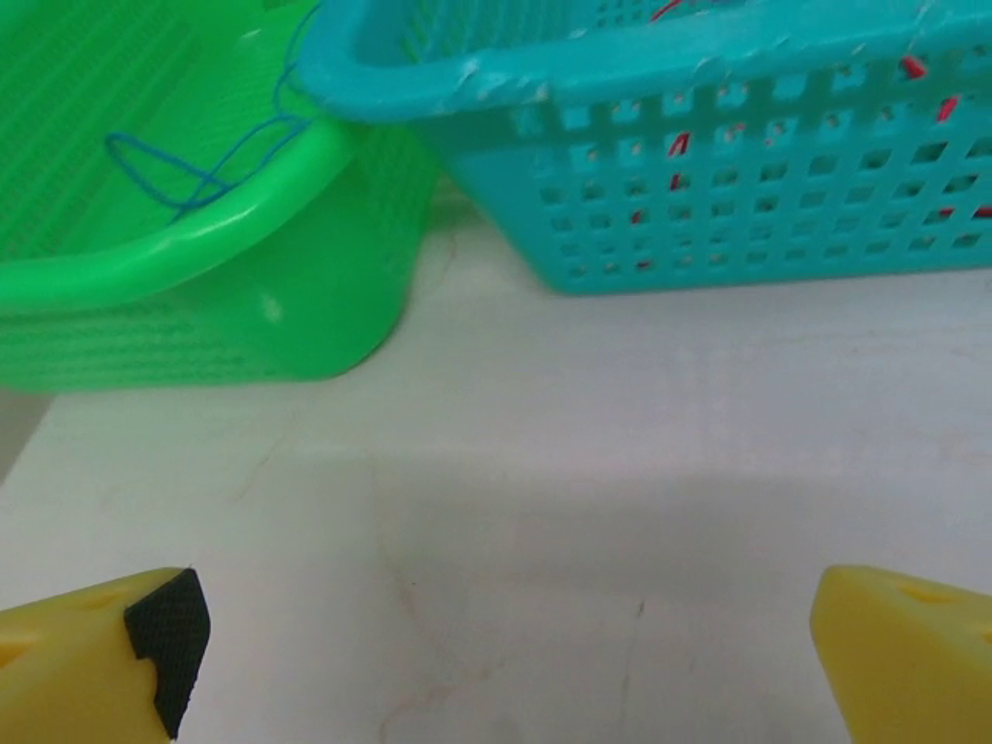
Question: so is the teal basket at (746, 140) left of the tool tip or what
Answer yes or no.
Answer: No.

Question: How far off is the green basket at (281, 282) from the hand's fingertips? Report lengths in centimetres.
Answer: 11.5

Question: Tell me the distance from the viewpoint to the teal basket at (746, 140). Report lengths in centimetres.
Answer: 13.0

